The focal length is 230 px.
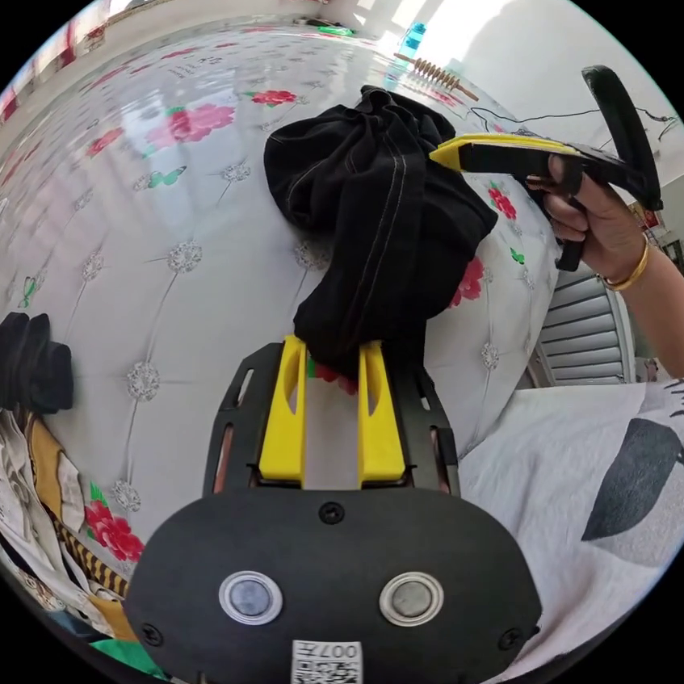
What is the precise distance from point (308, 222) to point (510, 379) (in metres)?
0.312

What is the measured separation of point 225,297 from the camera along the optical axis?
176 millimetres

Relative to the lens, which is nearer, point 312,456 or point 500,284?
point 312,456

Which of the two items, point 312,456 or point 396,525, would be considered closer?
point 396,525

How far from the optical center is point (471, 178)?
0.315 m

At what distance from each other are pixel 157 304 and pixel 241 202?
0.428 ft

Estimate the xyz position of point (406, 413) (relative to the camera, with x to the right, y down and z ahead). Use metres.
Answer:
(0.024, 0.027, 0.081)

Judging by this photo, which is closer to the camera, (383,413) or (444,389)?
(383,413)

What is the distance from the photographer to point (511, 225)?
320 mm

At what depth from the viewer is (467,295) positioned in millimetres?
247

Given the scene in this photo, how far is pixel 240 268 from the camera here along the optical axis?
0.601 feet

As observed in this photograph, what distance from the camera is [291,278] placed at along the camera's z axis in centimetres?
19.4

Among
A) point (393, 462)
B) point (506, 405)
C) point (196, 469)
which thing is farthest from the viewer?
point (506, 405)

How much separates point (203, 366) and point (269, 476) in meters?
0.137

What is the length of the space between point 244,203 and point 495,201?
0.430m

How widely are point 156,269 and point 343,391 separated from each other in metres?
0.206

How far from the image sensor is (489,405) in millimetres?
234

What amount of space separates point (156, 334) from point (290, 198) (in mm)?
167

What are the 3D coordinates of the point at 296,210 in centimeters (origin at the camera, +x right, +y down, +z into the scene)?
(-4.0, -11.6, 17.8)

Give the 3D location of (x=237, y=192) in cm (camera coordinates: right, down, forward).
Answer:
(-11.1, -15.8, 19.4)

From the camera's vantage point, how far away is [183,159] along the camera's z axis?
18.4 centimetres

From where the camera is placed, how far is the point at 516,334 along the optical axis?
0.877ft

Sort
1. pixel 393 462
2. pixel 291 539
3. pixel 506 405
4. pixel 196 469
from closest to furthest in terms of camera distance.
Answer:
1. pixel 291 539
2. pixel 393 462
3. pixel 196 469
4. pixel 506 405
